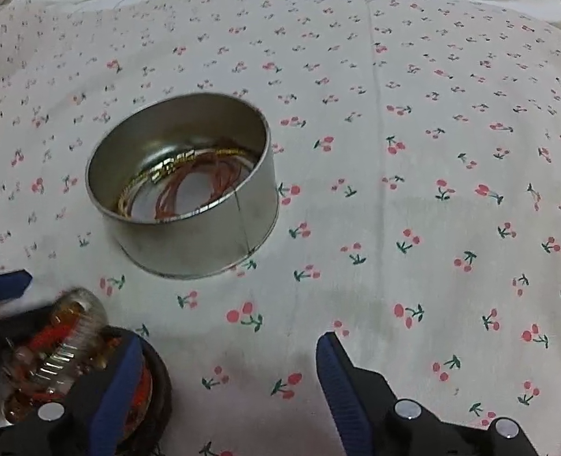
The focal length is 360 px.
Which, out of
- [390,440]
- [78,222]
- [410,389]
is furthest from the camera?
[78,222]

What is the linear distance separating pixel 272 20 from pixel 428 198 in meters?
0.29

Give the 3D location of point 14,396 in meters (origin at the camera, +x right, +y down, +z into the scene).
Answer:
(-0.123, 0.079, 0.119)

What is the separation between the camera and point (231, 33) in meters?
0.34

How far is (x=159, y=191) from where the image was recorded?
0.694ft

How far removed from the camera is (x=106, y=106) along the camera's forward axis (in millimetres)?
277

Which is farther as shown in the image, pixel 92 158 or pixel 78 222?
pixel 78 222

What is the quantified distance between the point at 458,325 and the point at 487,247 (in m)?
0.05

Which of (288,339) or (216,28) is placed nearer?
(288,339)

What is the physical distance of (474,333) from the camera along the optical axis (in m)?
0.15

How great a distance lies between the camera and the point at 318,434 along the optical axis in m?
0.12

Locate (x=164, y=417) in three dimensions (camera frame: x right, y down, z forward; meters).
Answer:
(-0.048, 0.082, 0.133)

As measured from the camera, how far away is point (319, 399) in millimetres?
135

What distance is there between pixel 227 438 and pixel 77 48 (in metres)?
0.47

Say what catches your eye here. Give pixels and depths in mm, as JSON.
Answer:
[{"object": "black lid", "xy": [152, 404], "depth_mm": 134}, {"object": "tin", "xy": [182, 185], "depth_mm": 213}, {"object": "jar", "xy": [66, 340], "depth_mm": 139}, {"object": "cherry-print bedsheet", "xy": [487, 189], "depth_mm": 186}]

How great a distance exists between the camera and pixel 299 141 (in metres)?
0.23

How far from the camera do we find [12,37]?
37.6cm

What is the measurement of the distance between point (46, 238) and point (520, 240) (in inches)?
11.43
